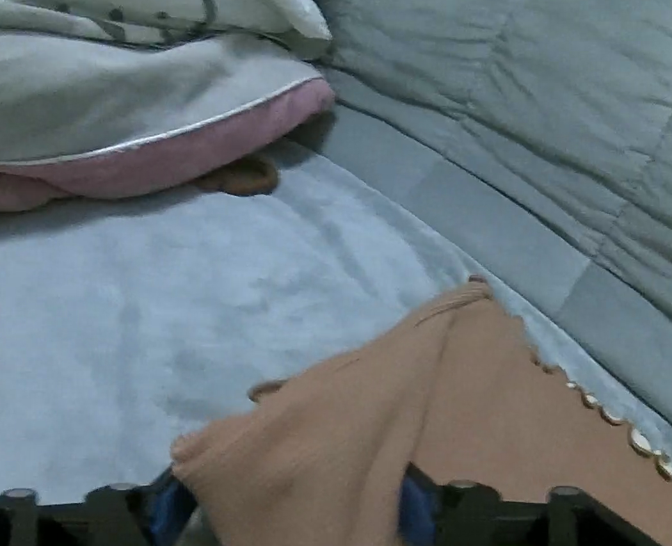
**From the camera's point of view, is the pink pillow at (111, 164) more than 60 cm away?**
no

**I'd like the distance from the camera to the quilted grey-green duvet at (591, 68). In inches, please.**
12.1 in

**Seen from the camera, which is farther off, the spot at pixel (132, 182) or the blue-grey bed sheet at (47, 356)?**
the spot at pixel (132, 182)

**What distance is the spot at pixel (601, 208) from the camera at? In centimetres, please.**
32.3 cm

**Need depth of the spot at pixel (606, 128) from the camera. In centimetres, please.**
31.1 cm

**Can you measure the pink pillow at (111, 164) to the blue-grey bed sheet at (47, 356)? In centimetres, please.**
12.3 cm

